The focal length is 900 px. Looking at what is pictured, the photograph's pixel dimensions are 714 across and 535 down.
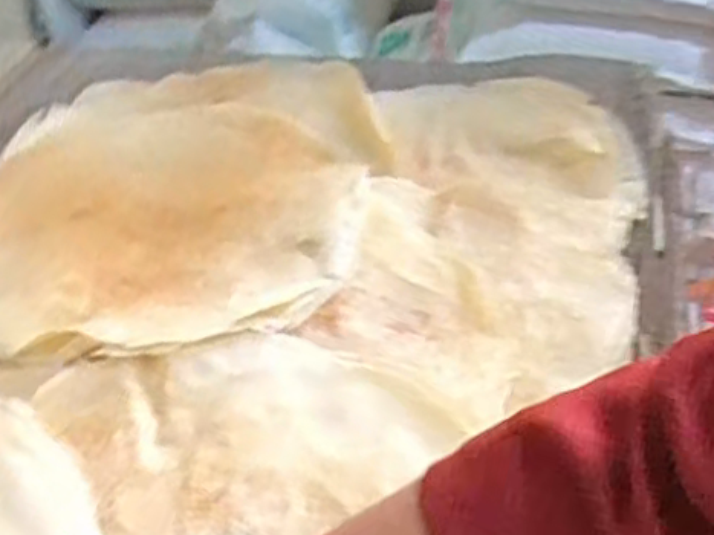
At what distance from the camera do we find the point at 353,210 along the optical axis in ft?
2.467

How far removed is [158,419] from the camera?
607 millimetres

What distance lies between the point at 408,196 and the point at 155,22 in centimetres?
85.9

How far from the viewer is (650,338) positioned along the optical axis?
65.7cm

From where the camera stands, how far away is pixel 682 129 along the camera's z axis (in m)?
1.445

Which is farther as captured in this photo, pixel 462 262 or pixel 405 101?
pixel 405 101

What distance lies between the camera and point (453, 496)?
0.367 m

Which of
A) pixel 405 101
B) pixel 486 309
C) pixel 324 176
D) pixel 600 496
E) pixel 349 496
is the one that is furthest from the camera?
pixel 405 101

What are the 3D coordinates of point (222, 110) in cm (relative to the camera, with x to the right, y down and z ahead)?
(-13.4, -15.7, 91.1)

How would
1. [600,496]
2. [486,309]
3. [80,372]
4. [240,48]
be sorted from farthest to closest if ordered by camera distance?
[240,48]
[486,309]
[80,372]
[600,496]

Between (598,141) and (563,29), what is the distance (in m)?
0.634

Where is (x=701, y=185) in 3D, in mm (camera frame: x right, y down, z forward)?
(584, -139, 1502)

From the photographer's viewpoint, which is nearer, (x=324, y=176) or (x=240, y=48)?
(x=324, y=176)

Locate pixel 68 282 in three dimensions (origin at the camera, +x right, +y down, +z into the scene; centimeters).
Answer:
(-22.6, 1.1, 71.9)

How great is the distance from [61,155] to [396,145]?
319 millimetres

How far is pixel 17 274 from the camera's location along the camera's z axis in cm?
73.3

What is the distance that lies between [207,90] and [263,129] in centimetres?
9.6

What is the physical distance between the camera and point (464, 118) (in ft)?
2.965

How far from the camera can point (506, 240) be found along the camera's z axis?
735mm

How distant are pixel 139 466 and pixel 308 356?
138mm

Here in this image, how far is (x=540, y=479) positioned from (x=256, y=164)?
0.550 meters

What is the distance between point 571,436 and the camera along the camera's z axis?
340 millimetres
